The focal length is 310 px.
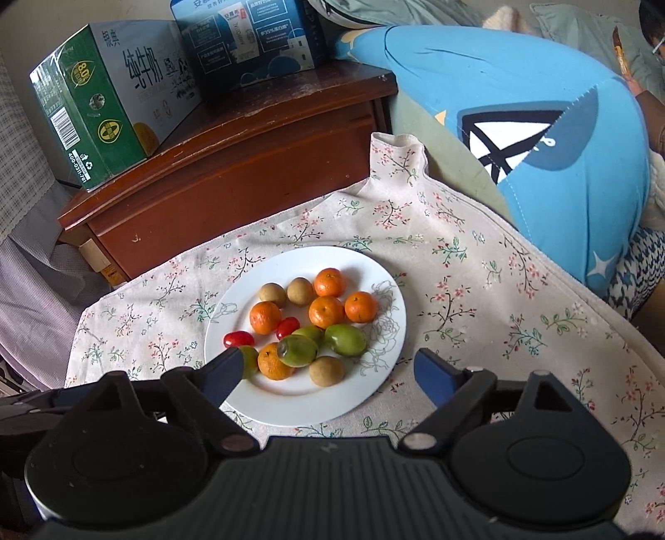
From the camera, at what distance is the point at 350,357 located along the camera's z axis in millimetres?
268

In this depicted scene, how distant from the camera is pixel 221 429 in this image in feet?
0.199

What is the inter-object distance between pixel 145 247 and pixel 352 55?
431 mm

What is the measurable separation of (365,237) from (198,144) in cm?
23.2

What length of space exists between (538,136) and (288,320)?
0.260m

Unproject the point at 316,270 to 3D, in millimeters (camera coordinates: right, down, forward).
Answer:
(-13, -10, 345)

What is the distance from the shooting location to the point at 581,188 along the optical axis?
13.5 centimetres

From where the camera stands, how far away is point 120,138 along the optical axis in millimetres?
276

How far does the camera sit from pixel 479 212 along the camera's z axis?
239 millimetres

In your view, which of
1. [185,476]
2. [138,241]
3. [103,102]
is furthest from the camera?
[138,241]

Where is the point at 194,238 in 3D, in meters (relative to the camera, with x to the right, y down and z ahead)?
(-0.194, -0.060, 0.418)

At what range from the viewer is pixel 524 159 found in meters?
0.170

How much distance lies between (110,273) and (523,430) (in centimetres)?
71.8

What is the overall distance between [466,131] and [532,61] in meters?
0.100

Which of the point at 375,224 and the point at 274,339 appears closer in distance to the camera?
the point at 274,339

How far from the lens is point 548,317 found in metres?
0.197

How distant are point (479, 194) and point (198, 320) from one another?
33.3cm

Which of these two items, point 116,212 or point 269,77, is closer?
point 116,212

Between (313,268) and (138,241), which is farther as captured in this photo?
(138,241)

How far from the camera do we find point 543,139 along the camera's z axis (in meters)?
0.146

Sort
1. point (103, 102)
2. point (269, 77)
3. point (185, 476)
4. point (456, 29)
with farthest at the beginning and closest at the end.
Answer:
point (269, 77) > point (103, 102) > point (456, 29) > point (185, 476)

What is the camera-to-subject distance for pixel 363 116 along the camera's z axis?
35.7 cm

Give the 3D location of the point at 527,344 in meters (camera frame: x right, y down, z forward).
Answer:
(0.180, 0.059, 0.232)
